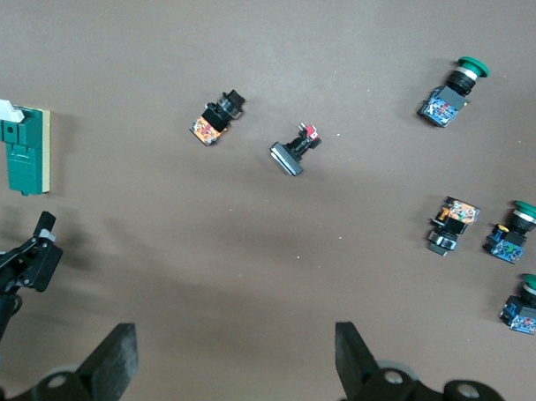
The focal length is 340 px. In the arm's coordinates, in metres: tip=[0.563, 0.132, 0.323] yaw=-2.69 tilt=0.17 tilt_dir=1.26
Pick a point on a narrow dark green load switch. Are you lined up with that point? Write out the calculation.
Narrow dark green load switch: pixel (22, 127)
Going straight down, the gripper lands at: (272, 199)
Offset right in the image ≈ -0.327 m
Offset up in the image ≈ 0.105 m
Image right, in the arm's axes = (cos(yaw), sin(yaw)) = (cos(-2.69), sin(-2.69)) = (-0.900, -0.436)
Image up, in the arm's axes = (-sin(yaw), cos(yaw)) = (0.436, -0.900)
Move = offset right × image right + offset up × image up = -0.327 × (-0.900, -0.436) + 0.105 × (0.436, -0.900) = (0.340, 0.048) m
Goal = tip + move = (0.563, 0.132) + (0.340, 0.048) = (0.903, 0.180) m
Length of the move = √(0.340² + 0.048²) = 0.343 m
Lined up (within 0.02 m)? 0.343 ≥ 0.02, so no
